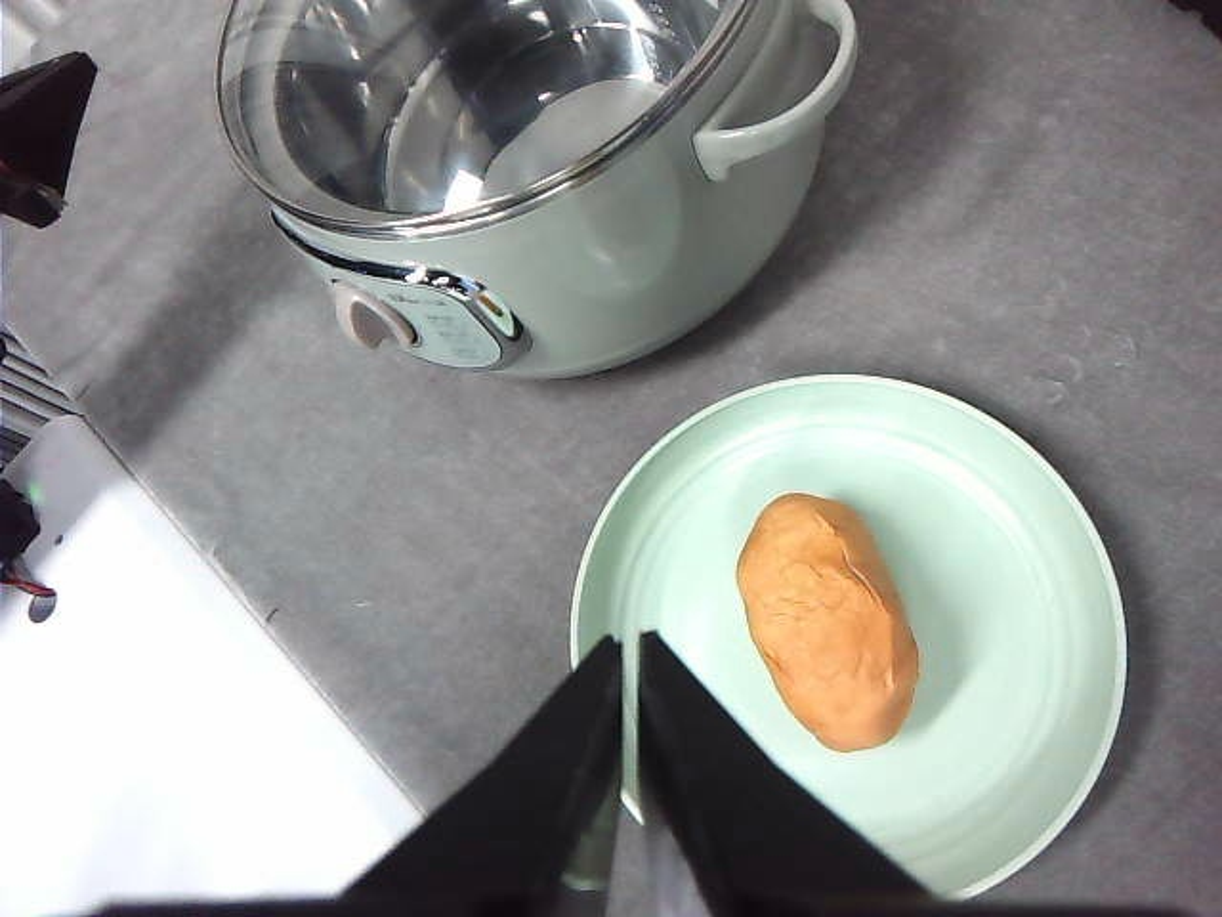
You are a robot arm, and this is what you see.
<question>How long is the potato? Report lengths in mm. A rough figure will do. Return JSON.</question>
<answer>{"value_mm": 92}</answer>
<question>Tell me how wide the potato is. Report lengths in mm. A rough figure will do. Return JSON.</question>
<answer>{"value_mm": 53}</answer>
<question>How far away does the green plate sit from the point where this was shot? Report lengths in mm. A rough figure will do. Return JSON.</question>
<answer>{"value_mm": 331}</answer>
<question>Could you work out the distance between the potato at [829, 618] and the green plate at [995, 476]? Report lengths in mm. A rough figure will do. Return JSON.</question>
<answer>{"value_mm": 92}</answer>
